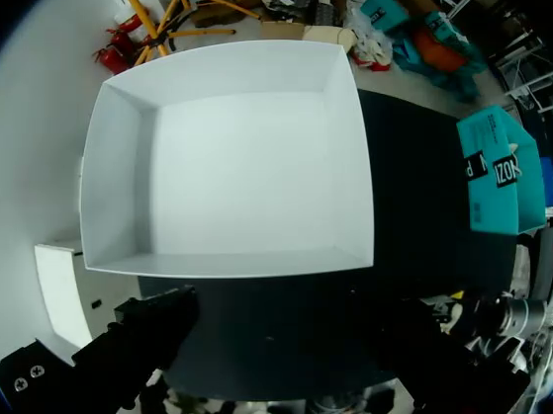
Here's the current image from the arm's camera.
Tell me how far into the scene pixel x=260, y=84 sits, measured from the camera. Reply in plain English. Answer: I'd say 32.3 cm.
Could you check which is nearer to the camera, pixel x=253, y=352 or pixel x=137, y=268? Reply in plain English. Answer: Pixel x=137, y=268, I think.
Can you tell me which is farther away, pixel x=123, y=82 or pixel x=402, y=95? Reply in plain English. Answer: Pixel x=402, y=95, it's more distant.
How far off is pixel x=405, y=94 from whoever took this picture? Reply in plain English. Answer: I'd say 117.4 cm.
